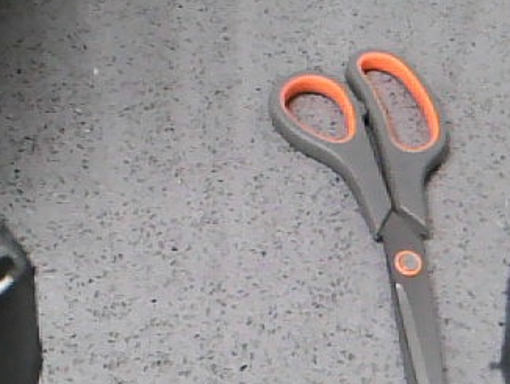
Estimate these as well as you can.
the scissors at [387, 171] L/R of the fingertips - Right
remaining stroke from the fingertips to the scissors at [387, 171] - 19.8 cm
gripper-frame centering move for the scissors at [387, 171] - Right by 4.7 cm, down by 7.3 cm
